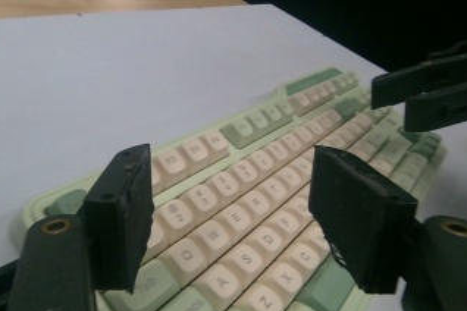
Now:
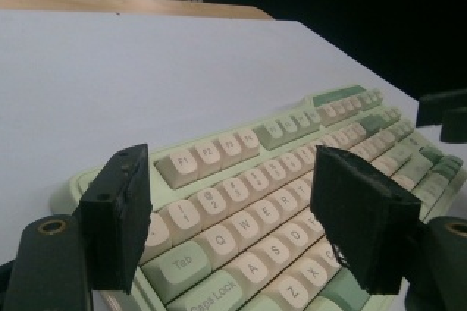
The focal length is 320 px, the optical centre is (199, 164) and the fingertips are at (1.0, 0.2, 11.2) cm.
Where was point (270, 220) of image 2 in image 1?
[241, 226]
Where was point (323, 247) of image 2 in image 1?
[298, 248]
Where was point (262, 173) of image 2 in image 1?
[230, 176]
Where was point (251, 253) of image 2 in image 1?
[221, 264]
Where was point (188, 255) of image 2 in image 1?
[152, 277]
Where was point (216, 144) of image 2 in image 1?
[180, 151]
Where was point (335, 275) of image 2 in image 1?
[311, 277]
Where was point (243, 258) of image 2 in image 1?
[212, 272]
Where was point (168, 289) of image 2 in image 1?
out of view
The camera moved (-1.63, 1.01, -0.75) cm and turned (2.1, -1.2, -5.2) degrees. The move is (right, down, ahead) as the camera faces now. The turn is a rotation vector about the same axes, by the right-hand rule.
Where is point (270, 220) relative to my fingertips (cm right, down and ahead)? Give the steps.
In image 1: (241, 226)
Lens distortion: small
Corrected for the turn = (241, 226) rotated by (-2.1, 1.2, 5.2) degrees = (242, 242)
Disparity in x = 242 − 270 = -28 px
Pixels from centre = 242 − 199 = 43 px
Depth = (focal length × move right − pixels from centre × move ahead) / disparity = (320 × (-1.63) − 43 × (-0.75)) / (-28) = (-521.6 − (-32.25)) / (-28) = -489.35 / (-28) = 17.5 cm
Right of the camera = (x − centre x) × depth / focal length = (270 − 199) × 17.5 / 320 = 3.9 cm
Down from the camera = (y − centre y) × depth / focal length = (220 − 164) × 17.5 / 320 = 3.1 cm
From the fingertips = (right, down, depth) − fingertips = (3.9, 3.1, 17.5) − (1.0, 0.2, 11.2) = (2.9, 2.9, 6.3) cm
If I closed now, would that point be between the fingertips? no
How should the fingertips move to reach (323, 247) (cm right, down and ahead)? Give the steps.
In image 1: (298, 248)
Lens distortion: small
Corrected for the turn = (298, 248) rotated by (-2.1, 1.2, 5.2) degrees = (298, 270)
Disparity in x = 298 − 323 = -25 px
Pixels from centre = 298 − 199 = 99 px
Depth = (focal length × move right − pixels from centre × move ahead) / disparity = (320 × (-1.63) − 99 × (-0.75)) / (-25) = (-521.6 − (-74.25)) / (-25) = -447.35 / (-25) = 17.9 cm
Right of the camera = (x − centre x) × depth / focal length = (323 − 199) × 17.9 / 320 = 6.9 cm
Down from the camera = (y − centre y) × depth / focal length = (247 − 164) × 17.9 / 320 = 4.6 cm
From the fingertips = (right, down, depth) − fingertips = (6.9, 4.6, 17.9) − (1.0, 0.2, 11.2) = (5.9, 4.4, 6.7) cm
If I closed now, would that point be between the fingertips? no
